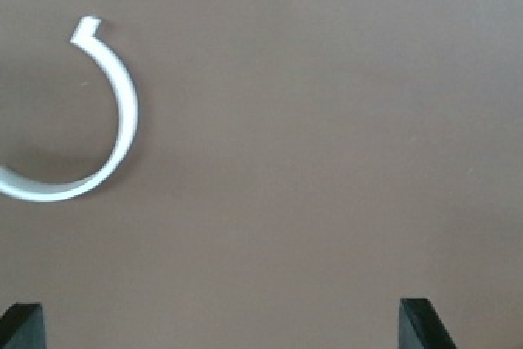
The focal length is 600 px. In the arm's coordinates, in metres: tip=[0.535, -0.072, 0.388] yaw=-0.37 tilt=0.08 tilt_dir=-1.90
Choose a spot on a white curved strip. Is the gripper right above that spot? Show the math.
White curved strip: at (3, 180)
Spot straight below the gripper: (249, 81)
Gap right in the picture ≈ -0.228 m
Gap up in the picture ≈ -0.086 m
Picture right, in the arm's axes = (cos(yaw), sin(yaw)) = (cos(-0.37), sin(-0.37)) = (0.932, -0.362)
Picture up, in the arm's axes = (-sin(yaw), cos(yaw)) = (0.362, 0.932)
Move = gap right * picture right + gap up * picture up = -0.228 * (0.932, -0.362) + (-0.086) * (0.362, 0.932) = (-0.244, 0.002) m
Target = tip + move = (0.535, -0.072) + (-0.244, 0.002) = (0.291, -0.070) m
Length of the move = sqrt((-0.244)^2 + 0.002^2) = 0.244 m
Lined up (within 0.02 m)? 0.244 >= 0.02, so no
